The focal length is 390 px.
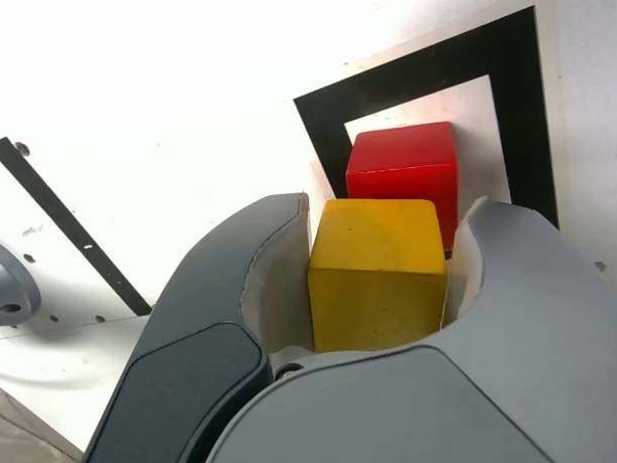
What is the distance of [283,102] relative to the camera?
18.0 cm

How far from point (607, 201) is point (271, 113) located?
0.157m

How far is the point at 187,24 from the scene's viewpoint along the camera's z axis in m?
0.169

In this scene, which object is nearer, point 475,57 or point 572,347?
point 572,347

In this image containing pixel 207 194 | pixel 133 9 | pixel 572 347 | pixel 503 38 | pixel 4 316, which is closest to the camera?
pixel 572 347

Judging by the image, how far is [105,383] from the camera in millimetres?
385

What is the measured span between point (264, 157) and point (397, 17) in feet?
0.283

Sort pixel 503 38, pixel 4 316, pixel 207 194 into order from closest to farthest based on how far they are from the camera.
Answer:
pixel 503 38 < pixel 207 194 < pixel 4 316

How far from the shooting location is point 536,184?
0.581 ft

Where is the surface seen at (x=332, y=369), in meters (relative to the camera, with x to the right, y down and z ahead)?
(0.004, 0.022, 0.061)

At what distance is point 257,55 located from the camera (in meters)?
0.170

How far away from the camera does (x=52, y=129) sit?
0.708 feet

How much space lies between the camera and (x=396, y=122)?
174 millimetres

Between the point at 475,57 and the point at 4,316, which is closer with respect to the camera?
the point at 475,57

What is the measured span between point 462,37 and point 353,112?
5.1cm

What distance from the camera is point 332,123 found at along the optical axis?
0.181 metres

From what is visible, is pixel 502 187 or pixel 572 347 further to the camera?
pixel 502 187

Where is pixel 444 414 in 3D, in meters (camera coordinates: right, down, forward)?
(0.019, 0.025, 0.053)

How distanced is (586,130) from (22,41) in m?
0.260

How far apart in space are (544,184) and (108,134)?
0.219m

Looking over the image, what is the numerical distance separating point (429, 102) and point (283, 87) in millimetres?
64

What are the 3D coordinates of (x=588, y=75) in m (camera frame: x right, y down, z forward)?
(0.106, -0.059, 0.149)

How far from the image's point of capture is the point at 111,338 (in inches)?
13.01
